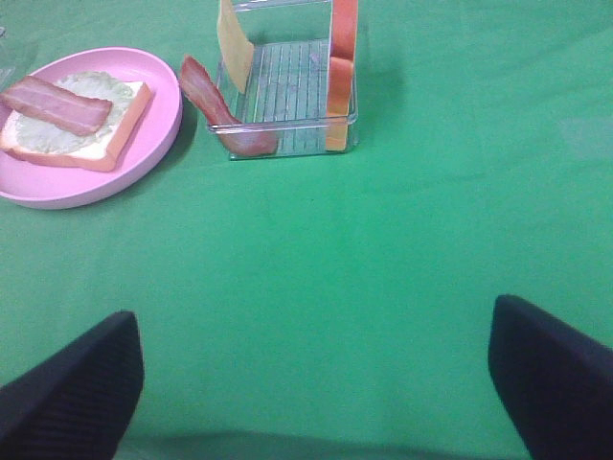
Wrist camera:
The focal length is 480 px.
With the gripper as reference, the plate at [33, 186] sits to the left.
With the gripper as reference, the bread slice sits to the left.
Along the gripper's pointing direction, the plate lies ahead of the fingertips by 32.9 centimetres.
